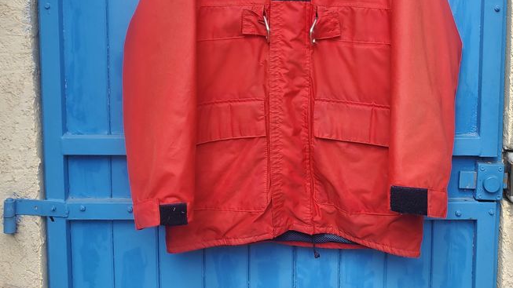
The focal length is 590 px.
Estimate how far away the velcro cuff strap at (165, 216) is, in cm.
129.8
